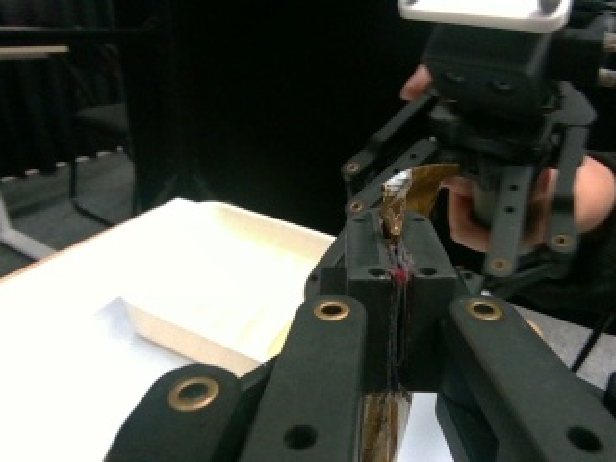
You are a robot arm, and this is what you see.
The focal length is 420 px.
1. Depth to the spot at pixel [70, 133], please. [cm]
Maybe 229 cm.
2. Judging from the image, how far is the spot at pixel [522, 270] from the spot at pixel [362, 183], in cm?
roughly 8 cm
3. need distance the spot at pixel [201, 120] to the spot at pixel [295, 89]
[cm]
The distance is about 37 cm.
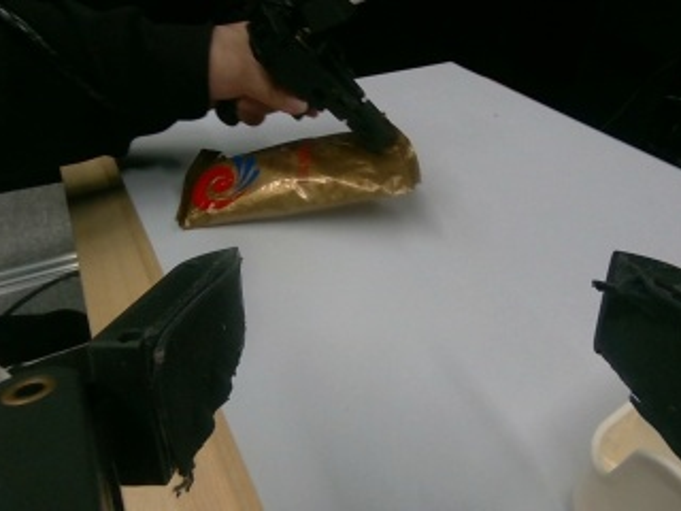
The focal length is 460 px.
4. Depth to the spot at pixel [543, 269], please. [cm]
Maybe 34 cm.
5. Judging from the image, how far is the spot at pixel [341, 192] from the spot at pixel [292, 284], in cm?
roughly 9 cm
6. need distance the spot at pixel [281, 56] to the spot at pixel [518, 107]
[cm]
The distance is about 37 cm.
